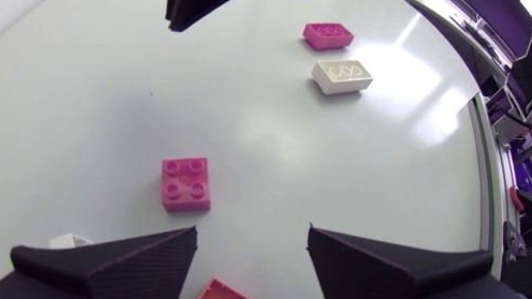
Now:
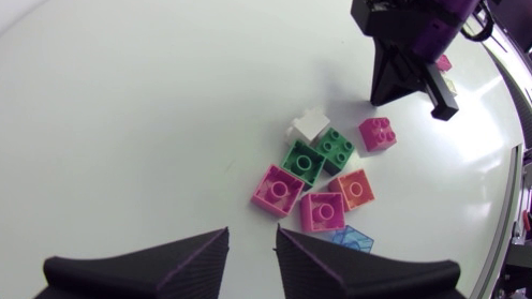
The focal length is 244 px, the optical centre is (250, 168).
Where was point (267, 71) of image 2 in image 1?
[47, 216]
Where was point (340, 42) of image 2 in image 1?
[148, 96]
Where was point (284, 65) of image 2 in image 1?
[64, 195]
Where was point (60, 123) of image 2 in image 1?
out of view
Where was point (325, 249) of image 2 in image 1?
on the gripper
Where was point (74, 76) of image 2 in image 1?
out of view
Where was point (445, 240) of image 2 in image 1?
out of view
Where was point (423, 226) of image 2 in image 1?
out of view
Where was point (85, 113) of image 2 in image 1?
out of view
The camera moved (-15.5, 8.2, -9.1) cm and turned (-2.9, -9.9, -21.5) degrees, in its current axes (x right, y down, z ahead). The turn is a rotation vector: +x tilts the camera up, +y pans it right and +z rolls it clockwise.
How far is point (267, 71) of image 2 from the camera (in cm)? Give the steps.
In image 1: (47, 216)
Lens distortion: too large to triangulate
Estimated depth ≈ 25.7 cm
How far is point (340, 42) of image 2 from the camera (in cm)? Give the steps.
In image 1: (148, 96)
Lens distortion: too large to triangulate
Estimated depth ≈ 29.8 cm
